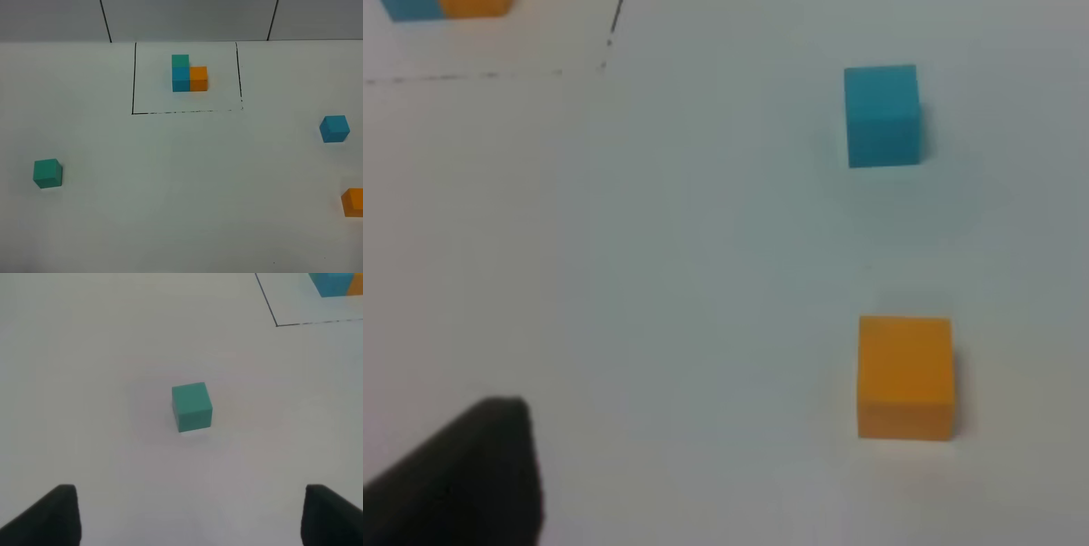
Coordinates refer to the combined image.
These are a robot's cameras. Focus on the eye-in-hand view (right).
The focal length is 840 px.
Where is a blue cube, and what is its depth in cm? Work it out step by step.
Pixel: (881, 114)
Endpoints: (881, 67), (886, 165)
Size in the image = √((886 - 881)² + (165 - 67)²) = 98 px
Physical size ≈ 5.4 cm
Depth = focal length × physical size / size in the image = 840 × 5.4 / 98 = 46.3 cm
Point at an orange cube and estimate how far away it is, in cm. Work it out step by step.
Pixel: (905, 377)
Endpoints: (906, 318), (906, 439)
Size in the image = 439 - 318 = 121 px
Physical size ≈ 5.2 cm
Depth = focal length × physical size / size in the image = 840 × 5.2 / 121 = 36.1 cm
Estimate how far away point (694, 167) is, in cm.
47.3
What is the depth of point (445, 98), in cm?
50.9
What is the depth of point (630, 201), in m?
0.457
